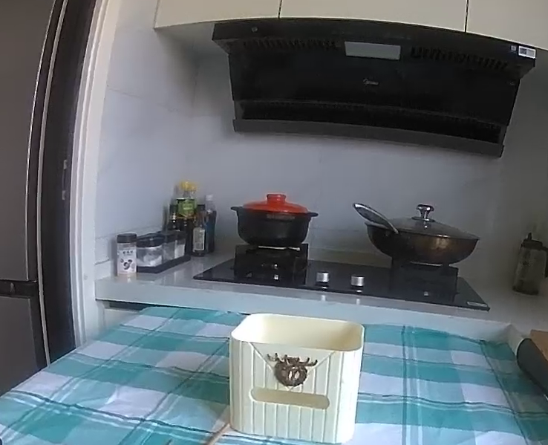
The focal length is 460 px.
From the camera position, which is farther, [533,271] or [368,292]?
[533,271]

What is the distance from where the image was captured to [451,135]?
136.4 centimetres

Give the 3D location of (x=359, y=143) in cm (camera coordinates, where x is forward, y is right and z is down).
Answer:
(152.1, 27.4, -27.5)

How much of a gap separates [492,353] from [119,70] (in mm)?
1154

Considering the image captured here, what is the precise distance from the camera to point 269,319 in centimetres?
63.0

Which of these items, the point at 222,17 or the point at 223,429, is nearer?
the point at 223,429

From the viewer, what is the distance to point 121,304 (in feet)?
3.718

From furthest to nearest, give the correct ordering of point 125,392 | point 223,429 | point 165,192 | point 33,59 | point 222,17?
point 165,192 > point 222,17 > point 33,59 > point 125,392 > point 223,429

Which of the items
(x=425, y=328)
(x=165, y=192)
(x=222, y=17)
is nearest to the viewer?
(x=425, y=328)

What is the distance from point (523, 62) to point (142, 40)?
40.68 inches

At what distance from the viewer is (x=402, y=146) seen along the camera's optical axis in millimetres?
1486

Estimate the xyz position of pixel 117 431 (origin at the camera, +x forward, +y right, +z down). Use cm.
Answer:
(51.5, -21.0, 24.8)

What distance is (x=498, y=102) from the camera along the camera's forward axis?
1251 millimetres

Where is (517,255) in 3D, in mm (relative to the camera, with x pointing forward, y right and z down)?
(1393, 814, 78)

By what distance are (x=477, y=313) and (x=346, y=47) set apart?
82.1cm

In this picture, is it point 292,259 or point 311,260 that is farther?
point 311,260

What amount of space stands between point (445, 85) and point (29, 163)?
3.860 ft

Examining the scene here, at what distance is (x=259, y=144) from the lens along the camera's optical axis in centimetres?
160.1

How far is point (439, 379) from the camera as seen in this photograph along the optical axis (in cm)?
69.9

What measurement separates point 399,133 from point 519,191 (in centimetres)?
45.5

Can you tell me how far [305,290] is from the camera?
108.9 cm

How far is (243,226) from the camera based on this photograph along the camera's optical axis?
51.15 inches

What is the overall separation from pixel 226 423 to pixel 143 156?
98.2 cm
